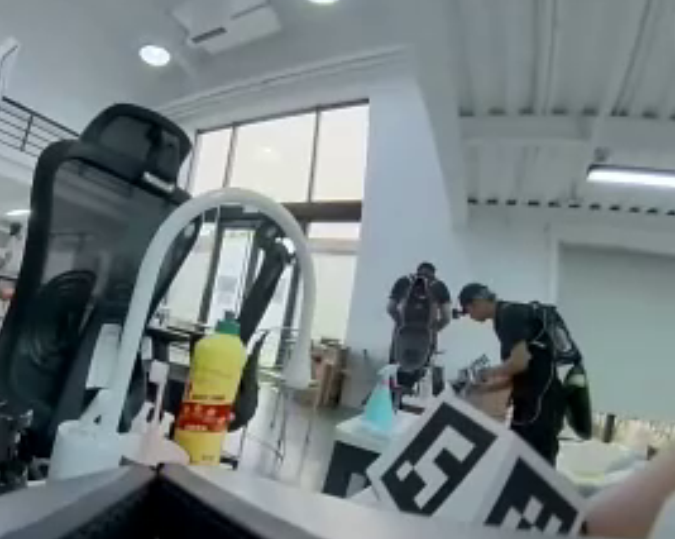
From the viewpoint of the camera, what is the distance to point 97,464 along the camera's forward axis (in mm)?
220

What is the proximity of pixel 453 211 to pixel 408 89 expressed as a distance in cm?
173.0

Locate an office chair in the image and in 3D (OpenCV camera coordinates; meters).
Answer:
(89,259), at (-0.516, -0.029, 0.693)

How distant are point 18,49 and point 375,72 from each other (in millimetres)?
4950

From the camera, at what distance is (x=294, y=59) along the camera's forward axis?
16.400ft

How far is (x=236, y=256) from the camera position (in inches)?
221.04

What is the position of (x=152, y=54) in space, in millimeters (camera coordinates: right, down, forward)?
(-2530, -3443, 5031)

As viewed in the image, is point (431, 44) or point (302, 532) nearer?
point (302, 532)

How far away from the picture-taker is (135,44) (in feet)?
15.936

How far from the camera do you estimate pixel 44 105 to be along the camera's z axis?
4180mm

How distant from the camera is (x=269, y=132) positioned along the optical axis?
229.59 inches

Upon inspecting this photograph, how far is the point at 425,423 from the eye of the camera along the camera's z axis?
19.6 cm

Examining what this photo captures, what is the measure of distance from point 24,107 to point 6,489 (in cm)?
606.3

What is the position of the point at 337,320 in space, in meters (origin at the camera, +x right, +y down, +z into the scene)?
(0.013, 0.624, 4.931)

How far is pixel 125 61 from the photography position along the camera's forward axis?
5104mm

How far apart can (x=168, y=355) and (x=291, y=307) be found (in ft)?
13.216

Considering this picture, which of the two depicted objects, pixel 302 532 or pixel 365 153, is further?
pixel 365 153

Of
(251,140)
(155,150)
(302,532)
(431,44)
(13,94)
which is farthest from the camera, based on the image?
(251,140)
